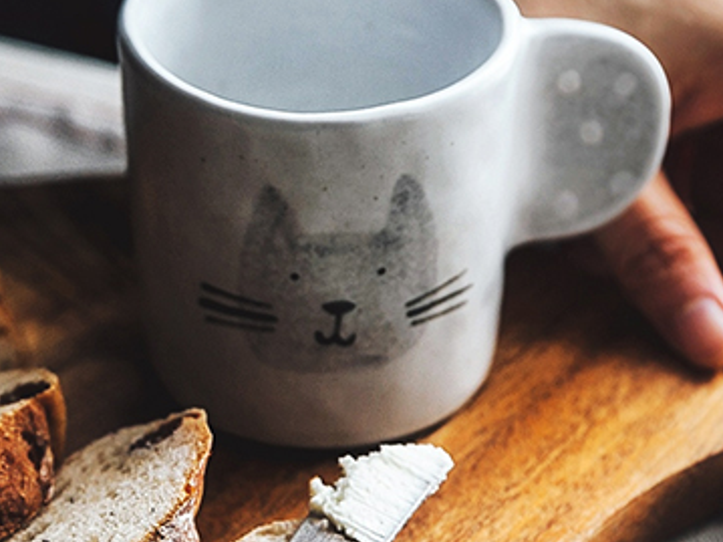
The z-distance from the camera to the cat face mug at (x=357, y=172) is 596 millimeters.
